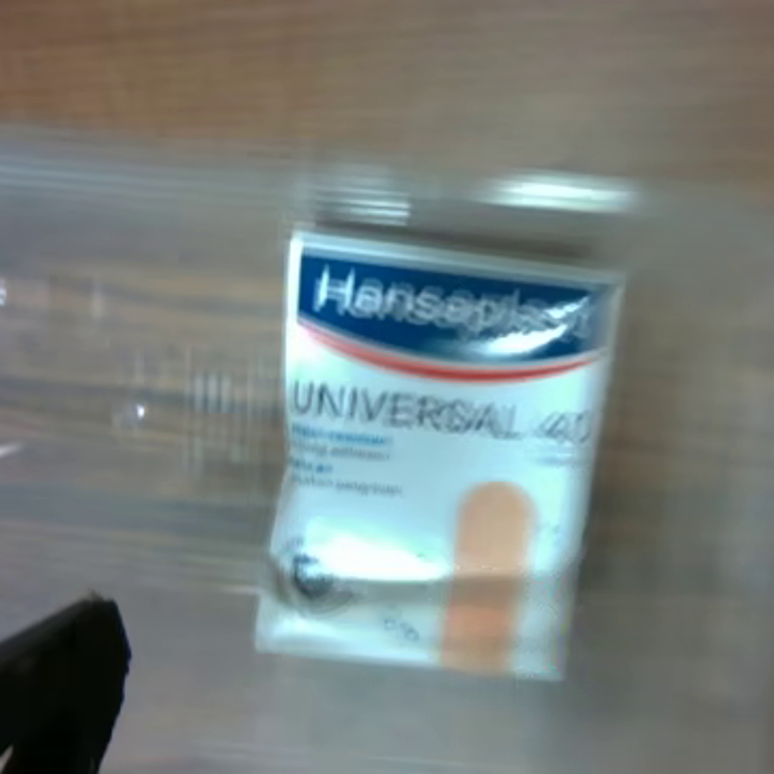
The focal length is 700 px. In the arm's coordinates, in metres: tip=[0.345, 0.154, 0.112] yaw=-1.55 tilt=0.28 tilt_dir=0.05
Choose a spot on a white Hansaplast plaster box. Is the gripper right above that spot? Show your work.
White Hansaplast plaster box: pixel (443, 474)
Spot straight below the gripper: (451, 481)
Gap right in the picture ≈ -0.002 m
Gap up in the picture ≈ 0.002 m
Picture right, in the arm's axes = (cos(yaw), sin(yaw)) = (cos(-1.55), sin(-1.55)) = (0.021, -1.000)
Picture up, in the arm's axes = (-sin(yaw), cos(yaw)) = (1.000, 0.021)
Move = gap right × picture right + gap up × picture up = -0.002 × (0.021, -1.000) + 0.002 × (1.000, 0.021) = (0.002, 0.002) m
Target = tip + move = (0.345, 0.154) + (0.002, 0.002) = (0.347, 0.156) m
Length of the move = √(0.002² + 0.002²) = 0.003 m
Lined up (within 0.02 m)? 0.003 < 0.02, so yes
